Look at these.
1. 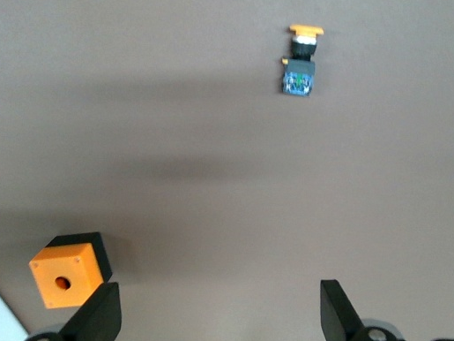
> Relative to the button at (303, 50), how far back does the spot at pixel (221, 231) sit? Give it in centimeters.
About 11.6 centimetres.
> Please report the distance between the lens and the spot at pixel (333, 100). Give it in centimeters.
About 42.1 centimetres.
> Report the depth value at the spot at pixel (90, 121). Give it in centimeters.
About 45.3 centimetres.
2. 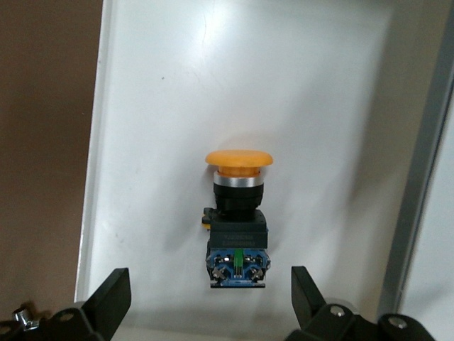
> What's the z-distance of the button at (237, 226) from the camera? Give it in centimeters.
About 15.0 centimetres.
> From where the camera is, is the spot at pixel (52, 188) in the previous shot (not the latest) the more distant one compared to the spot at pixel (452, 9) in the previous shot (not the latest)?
Yes.
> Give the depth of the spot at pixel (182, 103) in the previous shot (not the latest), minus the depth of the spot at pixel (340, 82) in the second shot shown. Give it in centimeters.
26.8 centimetres.
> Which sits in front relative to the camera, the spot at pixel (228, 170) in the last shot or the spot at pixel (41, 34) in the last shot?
The spot at pixel (228, 170) in the last shot.
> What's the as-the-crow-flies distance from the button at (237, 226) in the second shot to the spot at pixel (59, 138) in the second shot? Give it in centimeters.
About 34.0 centimetres.
